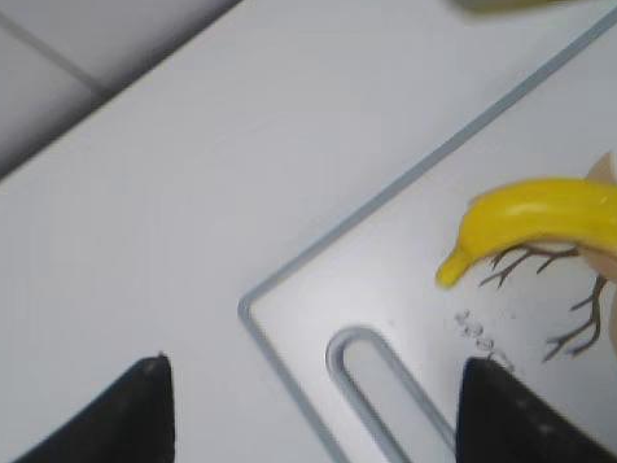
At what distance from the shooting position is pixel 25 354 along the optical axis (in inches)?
17.54

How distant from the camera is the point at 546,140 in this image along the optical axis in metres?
0.378

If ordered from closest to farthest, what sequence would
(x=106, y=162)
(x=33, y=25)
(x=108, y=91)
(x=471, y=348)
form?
(x=471, y=348) → (x=33, y=25) → (x=106, y=162) → (x=108, y=91)

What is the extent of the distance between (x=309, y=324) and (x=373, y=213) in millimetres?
80

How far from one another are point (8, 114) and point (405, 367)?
33.0cm

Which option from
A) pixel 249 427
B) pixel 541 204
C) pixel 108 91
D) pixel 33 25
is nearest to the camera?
pixel 541 204

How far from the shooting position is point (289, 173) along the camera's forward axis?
421mm

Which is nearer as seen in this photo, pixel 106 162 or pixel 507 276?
pixel 507 276

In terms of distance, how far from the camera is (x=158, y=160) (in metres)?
0.452

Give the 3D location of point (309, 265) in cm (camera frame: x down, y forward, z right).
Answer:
(2.1, 40.0, 0.0)

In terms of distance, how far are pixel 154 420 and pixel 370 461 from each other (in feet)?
0.931

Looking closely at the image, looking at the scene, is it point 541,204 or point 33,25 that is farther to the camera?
point 33,25

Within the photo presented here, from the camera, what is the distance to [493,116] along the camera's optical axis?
1.274 ft

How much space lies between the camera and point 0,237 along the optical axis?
0.473 metres

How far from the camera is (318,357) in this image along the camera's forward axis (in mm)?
384

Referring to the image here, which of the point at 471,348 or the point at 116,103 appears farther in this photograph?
the point at 116,103

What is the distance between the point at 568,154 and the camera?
37.2 cm

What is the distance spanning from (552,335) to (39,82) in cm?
37.8

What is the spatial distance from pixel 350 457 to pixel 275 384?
0.202ft

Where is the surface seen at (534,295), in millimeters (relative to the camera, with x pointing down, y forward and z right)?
(36, 359, 127)

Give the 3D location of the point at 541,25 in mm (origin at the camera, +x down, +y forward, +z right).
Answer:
(-126, 396, 142)

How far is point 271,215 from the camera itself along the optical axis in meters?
0.418

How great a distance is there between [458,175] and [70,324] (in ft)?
0.916
